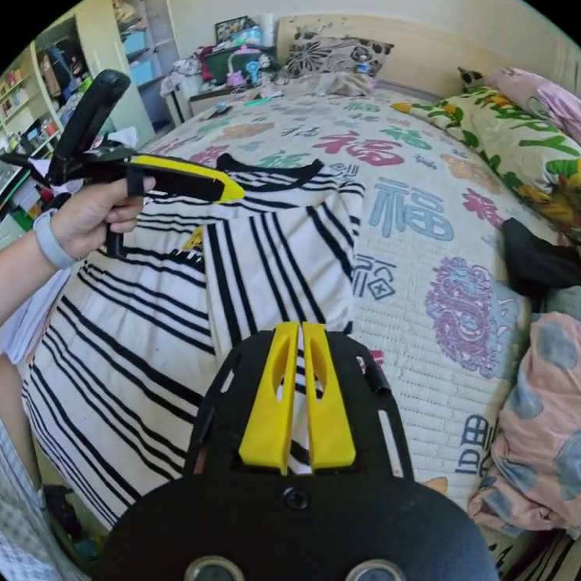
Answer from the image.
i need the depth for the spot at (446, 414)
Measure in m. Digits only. 0.162
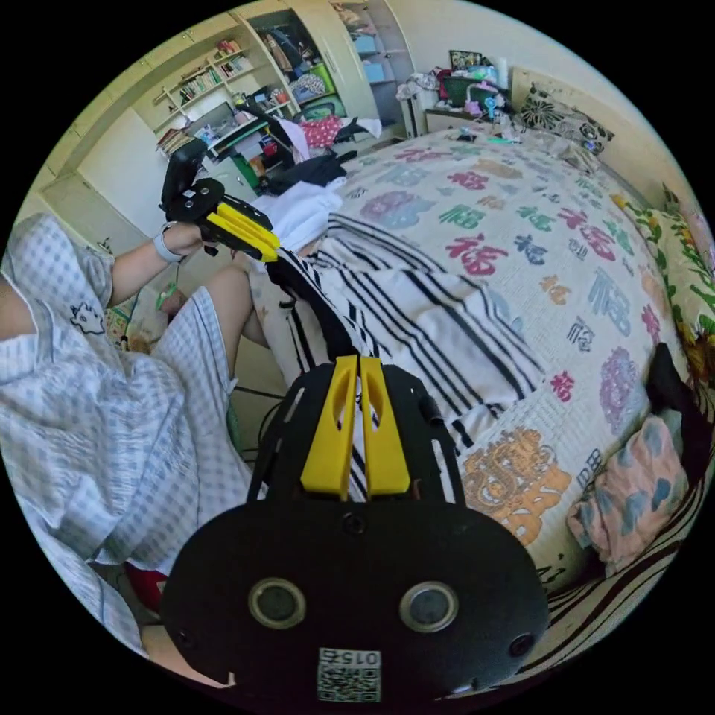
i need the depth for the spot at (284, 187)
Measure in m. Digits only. 0.515
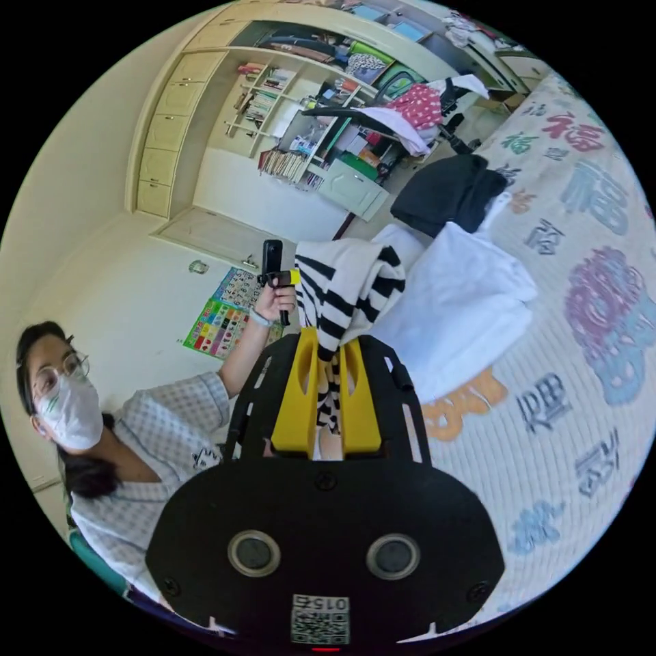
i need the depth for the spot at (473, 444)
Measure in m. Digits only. 0.175
